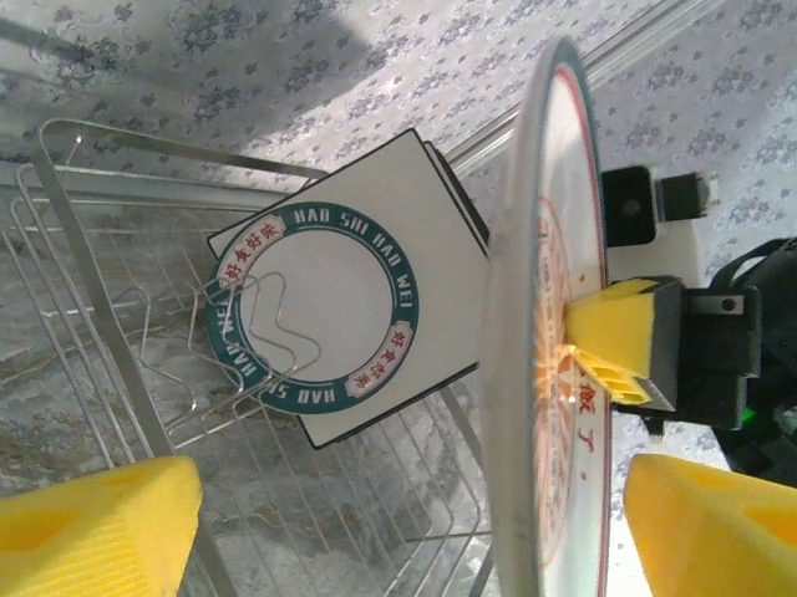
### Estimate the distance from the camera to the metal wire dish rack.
Roughly 55.4 cm

